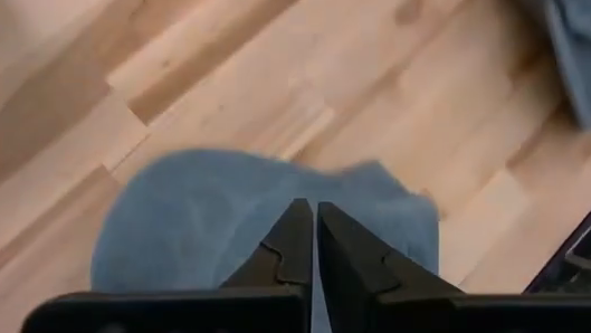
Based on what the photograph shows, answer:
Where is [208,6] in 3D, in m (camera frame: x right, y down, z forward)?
(-0.066, -0.122, 0.270)

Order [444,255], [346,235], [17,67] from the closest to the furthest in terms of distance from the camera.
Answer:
1. [346,235]
2. [17,67]
3. [444,255]

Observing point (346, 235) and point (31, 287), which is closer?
point (346, 235)

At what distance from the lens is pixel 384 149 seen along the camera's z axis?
30.8 cm

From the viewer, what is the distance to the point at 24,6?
238 mm

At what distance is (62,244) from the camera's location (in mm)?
244

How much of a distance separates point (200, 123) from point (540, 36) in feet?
1.11

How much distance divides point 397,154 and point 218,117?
15.2 cm

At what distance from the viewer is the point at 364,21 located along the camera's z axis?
0.30 meters

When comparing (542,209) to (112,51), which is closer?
(112,51)

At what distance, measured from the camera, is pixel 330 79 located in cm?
29.6

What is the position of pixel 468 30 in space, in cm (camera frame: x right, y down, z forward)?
(16.0, -12.6, 33.2)

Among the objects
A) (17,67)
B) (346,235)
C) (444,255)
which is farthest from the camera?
(444,255)

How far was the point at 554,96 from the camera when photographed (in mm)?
358

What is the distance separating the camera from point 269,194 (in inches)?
9.72

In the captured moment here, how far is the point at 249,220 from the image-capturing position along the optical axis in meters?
0.23

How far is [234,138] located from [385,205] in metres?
0.12

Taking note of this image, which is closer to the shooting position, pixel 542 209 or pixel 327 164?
pixel 327 164

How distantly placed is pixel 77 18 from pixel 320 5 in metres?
0.18

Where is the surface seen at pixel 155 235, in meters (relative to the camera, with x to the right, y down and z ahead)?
(-0.085, 0.042, 0.221)

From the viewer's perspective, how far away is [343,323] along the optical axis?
0.260 ft

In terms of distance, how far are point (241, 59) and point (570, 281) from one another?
0.33 meters

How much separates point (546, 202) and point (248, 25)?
32.5 centimetres
